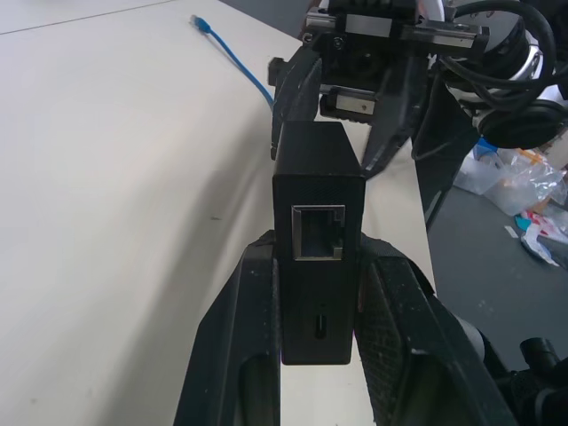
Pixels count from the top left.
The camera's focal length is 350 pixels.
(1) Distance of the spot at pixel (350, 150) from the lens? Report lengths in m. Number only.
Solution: 0.087
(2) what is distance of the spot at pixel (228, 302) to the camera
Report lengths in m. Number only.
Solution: 0.068
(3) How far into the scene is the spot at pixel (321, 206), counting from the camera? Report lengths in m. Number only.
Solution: 0.075
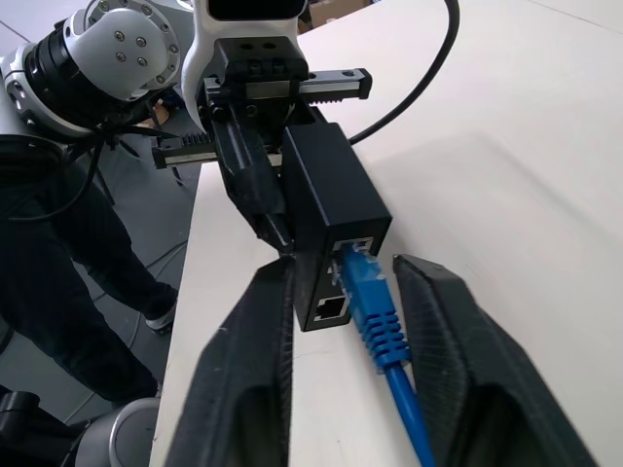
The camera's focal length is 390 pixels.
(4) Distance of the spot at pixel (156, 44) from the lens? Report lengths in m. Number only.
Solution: 0.203
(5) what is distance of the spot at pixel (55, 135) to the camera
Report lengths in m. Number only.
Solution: 0.237
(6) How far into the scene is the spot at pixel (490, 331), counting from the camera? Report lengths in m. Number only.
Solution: 0.065
